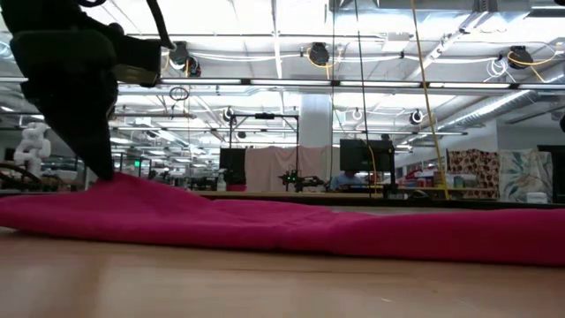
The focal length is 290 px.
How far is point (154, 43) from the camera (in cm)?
28.9
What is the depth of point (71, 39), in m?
0.19
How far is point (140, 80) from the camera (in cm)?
31.3
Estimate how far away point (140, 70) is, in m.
0.29
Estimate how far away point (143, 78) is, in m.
0.31
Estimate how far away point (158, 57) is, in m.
0.29
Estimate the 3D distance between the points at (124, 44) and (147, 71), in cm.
3.1
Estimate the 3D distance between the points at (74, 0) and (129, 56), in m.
0.07
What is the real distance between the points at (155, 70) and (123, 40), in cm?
3.7
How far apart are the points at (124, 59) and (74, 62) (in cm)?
6.8
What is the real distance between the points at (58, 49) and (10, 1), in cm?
11.0
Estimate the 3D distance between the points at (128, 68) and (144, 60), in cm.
1.9
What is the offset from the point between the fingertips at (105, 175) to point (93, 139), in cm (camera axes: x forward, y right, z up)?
-1.8, 0.0, 3.3
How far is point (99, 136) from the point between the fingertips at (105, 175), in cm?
3.9
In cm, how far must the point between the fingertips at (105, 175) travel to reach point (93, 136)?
3.9
